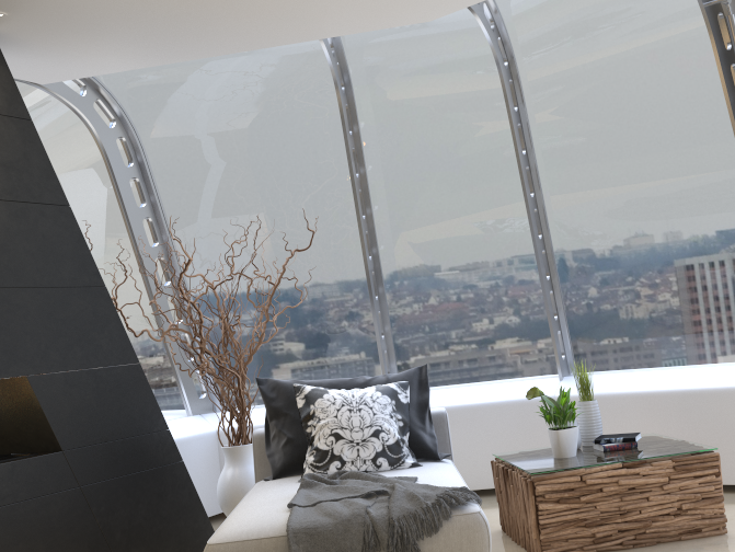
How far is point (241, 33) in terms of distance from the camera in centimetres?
538

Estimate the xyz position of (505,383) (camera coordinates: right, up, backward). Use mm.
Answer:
(978, -763, -6850)

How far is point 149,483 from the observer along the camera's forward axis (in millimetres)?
5491

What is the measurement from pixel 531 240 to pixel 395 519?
132 inches

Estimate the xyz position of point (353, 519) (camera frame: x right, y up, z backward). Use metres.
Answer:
(-0.06, -0.97, -3.87)

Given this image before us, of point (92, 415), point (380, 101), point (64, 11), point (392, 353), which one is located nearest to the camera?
point (64, 11)

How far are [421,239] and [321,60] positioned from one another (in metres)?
1.43

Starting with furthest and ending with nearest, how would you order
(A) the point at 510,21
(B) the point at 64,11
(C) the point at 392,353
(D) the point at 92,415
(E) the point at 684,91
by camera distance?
(C) the point at 392,353 → (A) the point at 510,21 → (E) the point at 684,91 → (D) the point at 92,415 → (B) the point at 64,11

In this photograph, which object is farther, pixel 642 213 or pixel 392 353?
pixel 392 353

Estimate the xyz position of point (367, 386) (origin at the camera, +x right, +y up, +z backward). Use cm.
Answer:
(0, -63, -554)

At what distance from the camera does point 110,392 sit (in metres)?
5.32

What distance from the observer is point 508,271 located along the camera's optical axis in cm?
688

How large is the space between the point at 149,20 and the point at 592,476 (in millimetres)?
3197

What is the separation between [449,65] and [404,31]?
40 centimetres

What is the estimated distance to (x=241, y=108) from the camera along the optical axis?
269 inches

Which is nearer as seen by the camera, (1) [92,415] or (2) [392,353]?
(1) [92,415]

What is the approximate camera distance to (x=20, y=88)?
625 centimetres

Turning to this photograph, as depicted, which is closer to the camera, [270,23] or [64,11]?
[64,11]

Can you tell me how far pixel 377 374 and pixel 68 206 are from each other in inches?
111

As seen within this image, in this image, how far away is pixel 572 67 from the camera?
245 inches

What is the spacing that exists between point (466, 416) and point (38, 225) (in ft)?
10.1

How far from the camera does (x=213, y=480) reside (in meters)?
6.86

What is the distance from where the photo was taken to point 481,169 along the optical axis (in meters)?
6.73
